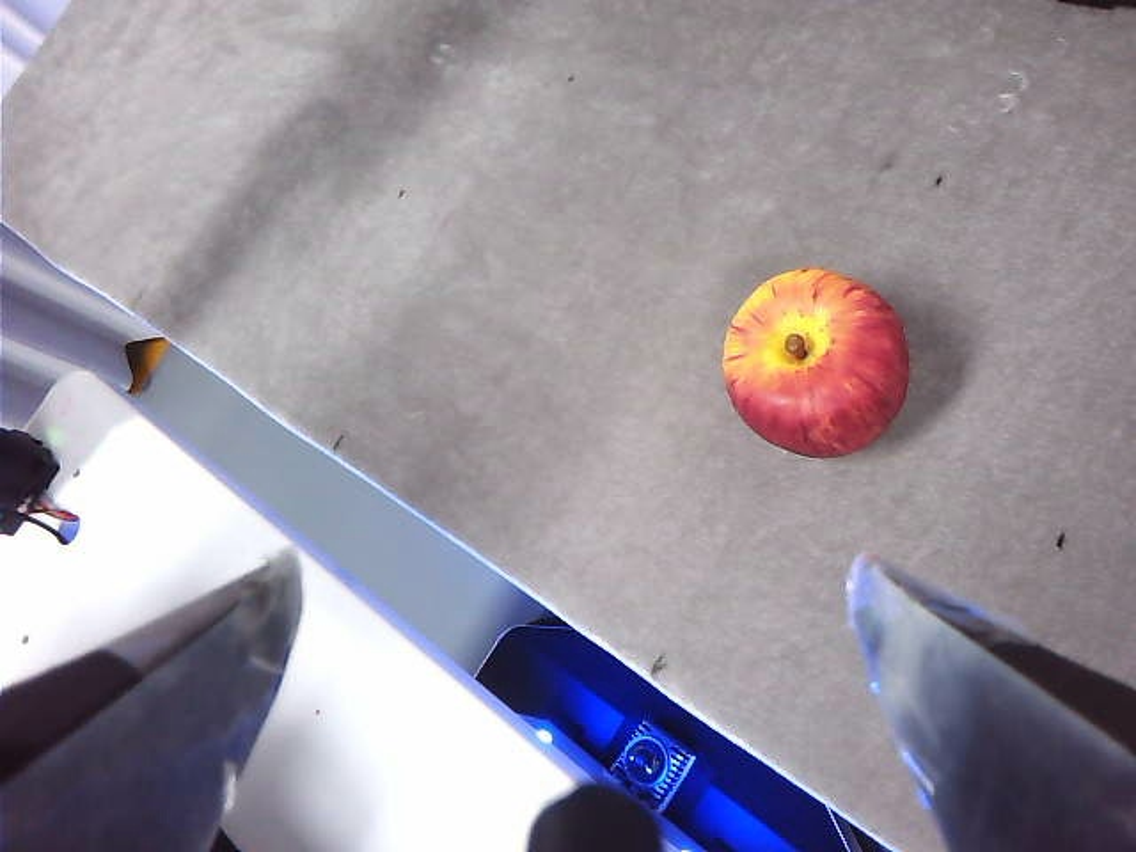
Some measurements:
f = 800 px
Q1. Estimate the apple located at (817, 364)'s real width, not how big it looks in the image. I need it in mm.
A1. 66 mm

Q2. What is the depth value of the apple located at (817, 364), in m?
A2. 0.294 m

